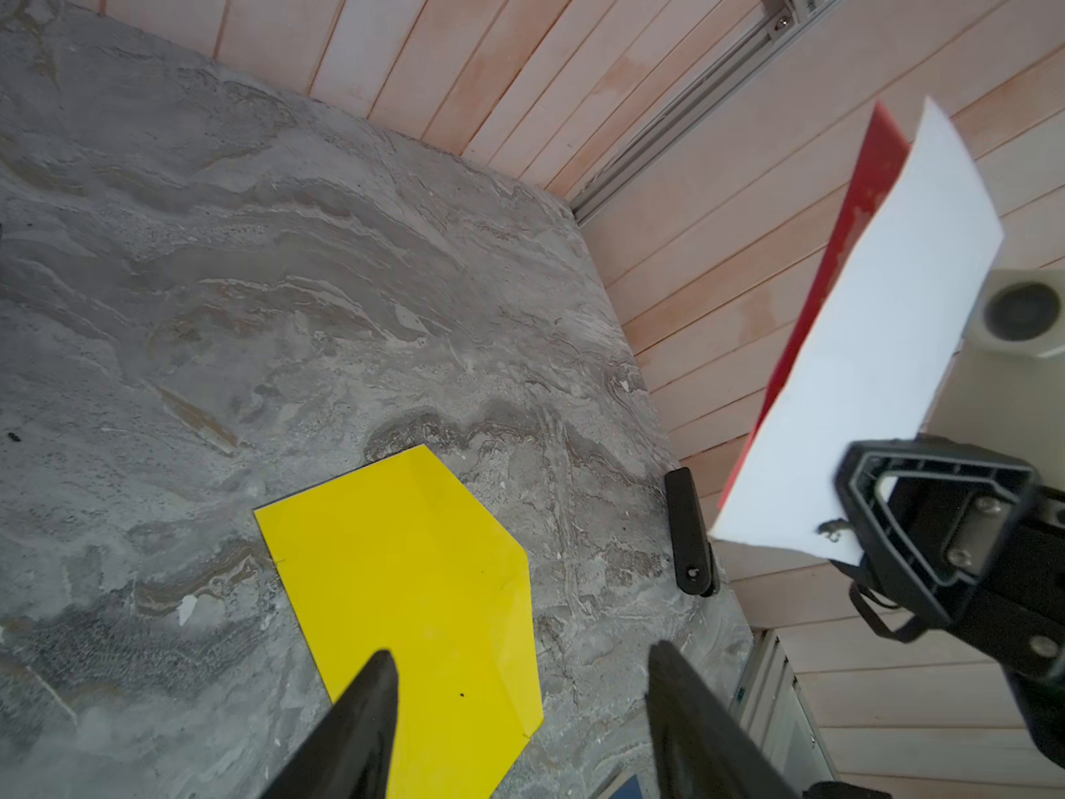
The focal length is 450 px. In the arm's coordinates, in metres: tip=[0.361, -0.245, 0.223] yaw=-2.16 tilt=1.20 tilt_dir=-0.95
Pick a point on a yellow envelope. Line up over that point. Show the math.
Yellow envelope: pixel (404, 570)
Where the gripper would land: (236, 712)
Offset right in the picture: about 0.080 m
Offset up in the picture: about 0.080 m
Picture right, in the arm's axes = (cos(yaw), sin(yaw)) = (cos(-2.16), sin(-2.16)) = (-0.556, -0.831)
Picture up, in the arm's axes = (-sin(yaw), cos(yaw)) = (0.831, -0.556)
Move = offset right * picture right + offset up * picture up = 0.080 * (-0.556, -0.831) + 0.080 * (0.831, -0.556) = (0.022, -0.111) m
Goal = tip + move = (0.361, -0.245) + (0.022, -0.111) = (0.383, -0.356) m
Length of the move = sqrt(0.022^2 + (-0.111)^2) = 0.113 m
Lined up before the move (within 0.02 m)? 0.113 >= 0.02, so no
